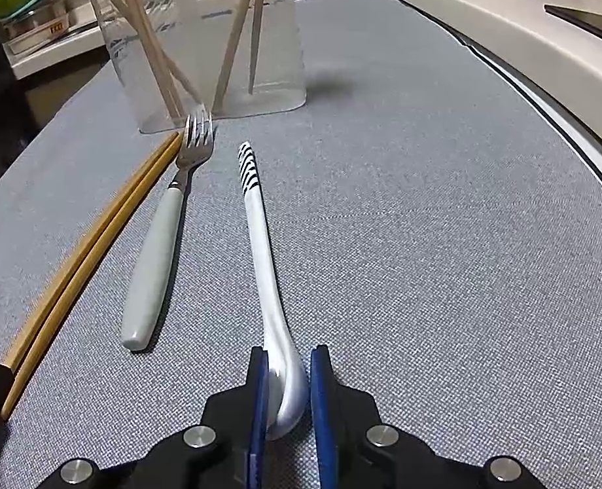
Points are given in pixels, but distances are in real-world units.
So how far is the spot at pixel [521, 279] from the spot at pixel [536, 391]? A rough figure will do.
Around 2 in

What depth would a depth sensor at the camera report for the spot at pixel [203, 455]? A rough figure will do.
Around 3 in

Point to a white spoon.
[264, 254]

